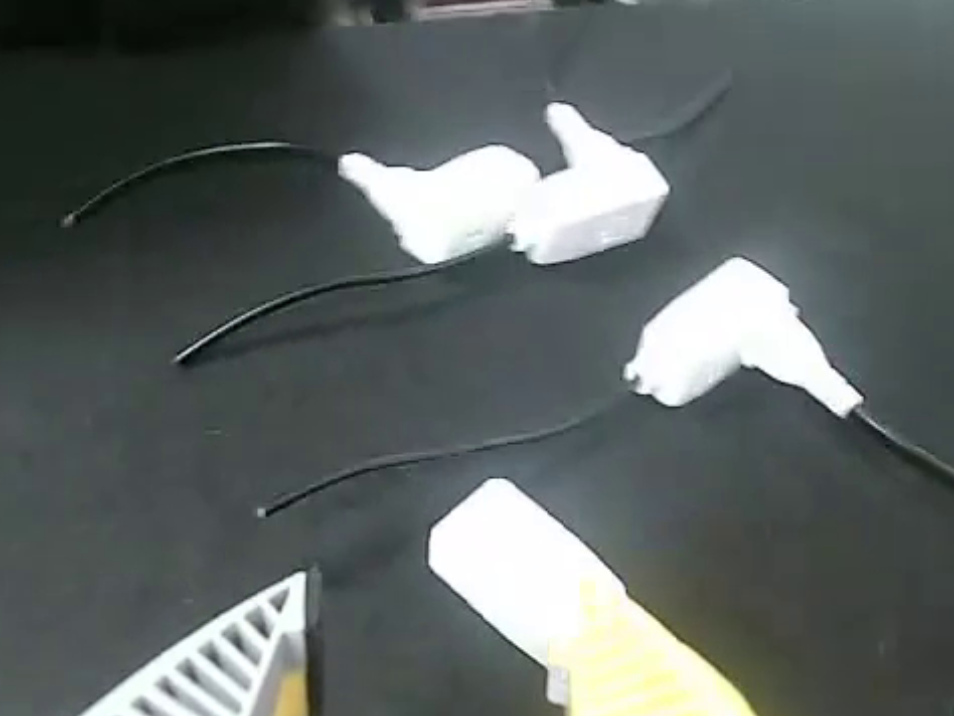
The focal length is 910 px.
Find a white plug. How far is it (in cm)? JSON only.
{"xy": [447, 212], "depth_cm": 32.3}
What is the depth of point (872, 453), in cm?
29.3
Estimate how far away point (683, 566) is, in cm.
26.9
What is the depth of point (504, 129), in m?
0.377
